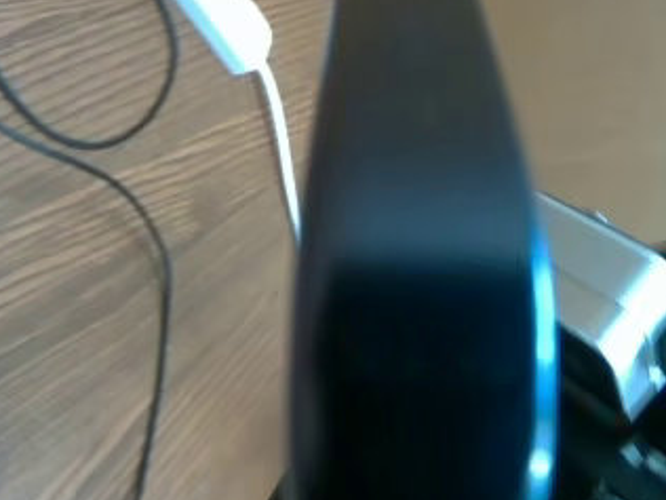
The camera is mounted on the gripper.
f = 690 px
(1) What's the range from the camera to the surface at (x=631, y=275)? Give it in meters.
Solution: around 0.135 meters
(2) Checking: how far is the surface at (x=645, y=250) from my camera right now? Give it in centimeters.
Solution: around 13.8 centimeters
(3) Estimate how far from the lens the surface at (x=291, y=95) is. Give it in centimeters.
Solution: around 71.9 centimeters
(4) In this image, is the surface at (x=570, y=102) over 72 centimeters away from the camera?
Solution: yes
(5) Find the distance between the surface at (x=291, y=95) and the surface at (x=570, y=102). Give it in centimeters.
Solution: around 42.1 centimeters
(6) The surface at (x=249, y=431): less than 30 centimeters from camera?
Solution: no
